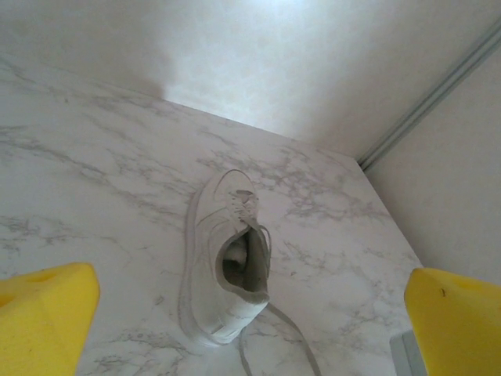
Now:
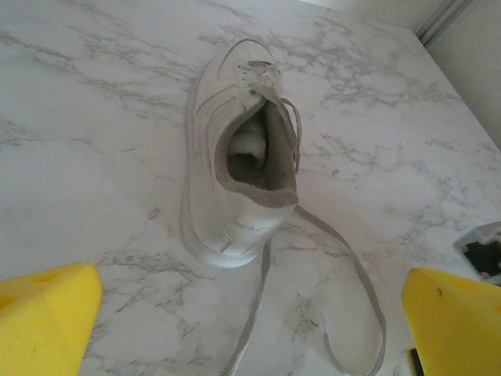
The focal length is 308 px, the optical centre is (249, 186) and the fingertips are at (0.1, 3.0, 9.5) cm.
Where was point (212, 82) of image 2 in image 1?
[209, 202]
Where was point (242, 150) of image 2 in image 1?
[230, 257]
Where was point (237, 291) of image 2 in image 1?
[218, 366]
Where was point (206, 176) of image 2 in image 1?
[208, 277]
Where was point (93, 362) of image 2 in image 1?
out of view
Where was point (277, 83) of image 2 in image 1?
[256, 208]
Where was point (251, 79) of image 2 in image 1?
[238, 205]
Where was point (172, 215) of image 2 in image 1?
[172, 302]
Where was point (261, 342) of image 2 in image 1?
out of view
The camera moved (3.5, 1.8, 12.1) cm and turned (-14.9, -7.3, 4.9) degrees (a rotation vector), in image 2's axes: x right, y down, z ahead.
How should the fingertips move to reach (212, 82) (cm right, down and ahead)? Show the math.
In image 1: (209, 202)
Lens distortion: small
With the camera's turn undone = (209, 202) rotated by (14.9, 7.3, -4.9) degrees = (246, 123)
Disparity in y = 123 − 82 = 41 px
Pixels from centre = 123 − 186 = -63 px
Depth = (focal length × move down − pixels from centre × move ahead) / disparity = (308 × 1.8 − (-63) × 12.1) / 41 = (554.4 − (-762.3)) / 41 = 1316.7 / 41 = 32.1 cm
Right of the camera = (x − centre x) × depth / focal length = (212 − 249) × 32.1 / 308 = -3.9 cm
Down from the camera = (y − centre y) × depth / focal length = (82 − 186) × 32.1 / 308 = -10.8 cm
Offset = (right, down, depth) − fingertips = (-3.9, -10.8, 32.1) − (0.1, 3.0, 9.5) = (-4.0, -13.8, 22.6) cm
Between the fingers? no
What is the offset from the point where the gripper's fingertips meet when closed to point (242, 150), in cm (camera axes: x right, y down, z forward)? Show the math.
In image 1: (230, 257)
Lens distortion: small
With the camera's turn undone = (230, 257) rotated by (14.9, 7.3, -4.9) degrees = (272, 175)
Disparity in x = 272 − 242 = 30 px
Pixels from centre = 272 − 249 = 23 px
Depth = (focal length × move right − pixels from centre × move ahead) / disparity = (308 × 3.5 − 23 × 12.1) / 30 = (1078 − 278.3) / 30 = 799.7 / 30 = 26.7 cm
Right of the camera = (x − centre x) × depth / focal length = (242 − 249) × 26.7 / 308 = -0.6 cm
Down from the camera = (y − centre y) × depth / focal length = (150 − 186) × 26.7 / 308 = -3.1 cm
Offset = (right, down, depth) − fingertips = (-0.6, -3.1, 26.7) − (0.1, 3.0, 9.5) = (-0.7, -6.1, 17.2) cm
Between the fingers? no
